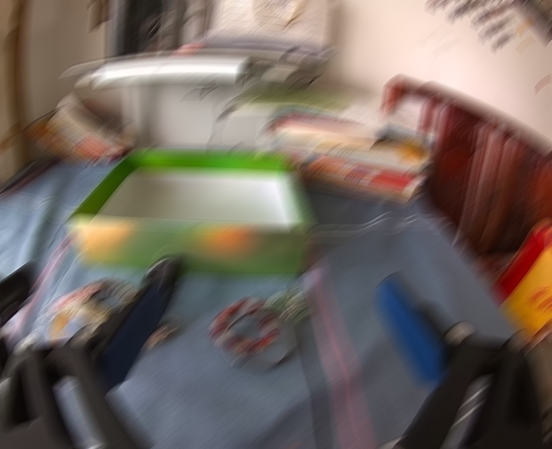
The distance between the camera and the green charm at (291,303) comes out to 26.0cm.
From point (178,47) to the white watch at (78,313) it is 49.5cm.
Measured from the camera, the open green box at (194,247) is 25.7cm away.
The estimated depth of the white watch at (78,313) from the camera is 17.0cm.
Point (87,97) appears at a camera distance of 52.4cm.
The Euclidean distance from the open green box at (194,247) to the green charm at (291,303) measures 11.7cm.
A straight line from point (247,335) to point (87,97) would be 76.3cm long.
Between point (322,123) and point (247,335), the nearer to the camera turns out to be point (247,335).
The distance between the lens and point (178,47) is 39.6cm.
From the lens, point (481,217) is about 80.1cm away.
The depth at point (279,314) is 25.7cm.
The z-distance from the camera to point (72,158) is 48.0cm.
